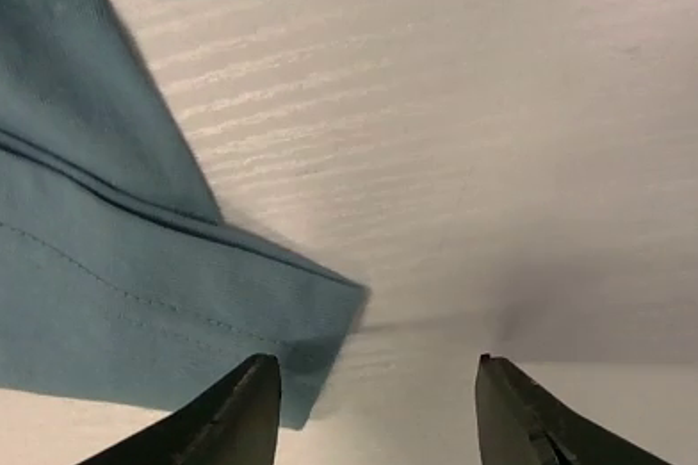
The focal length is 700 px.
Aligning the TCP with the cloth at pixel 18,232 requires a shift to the left.
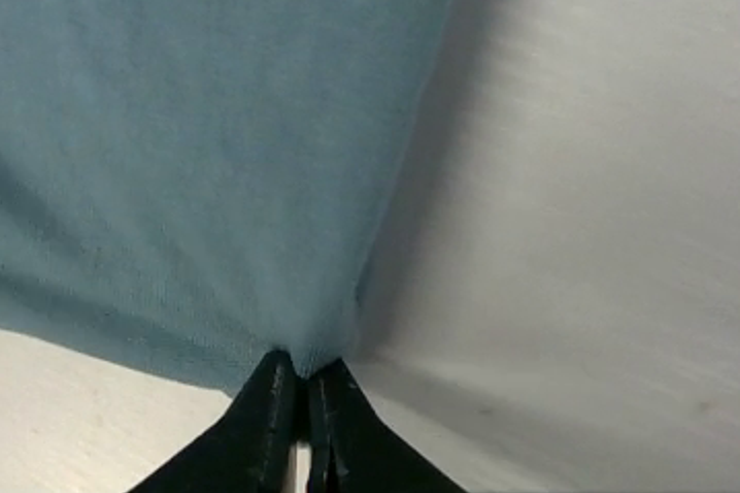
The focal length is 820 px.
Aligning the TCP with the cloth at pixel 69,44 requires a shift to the left.
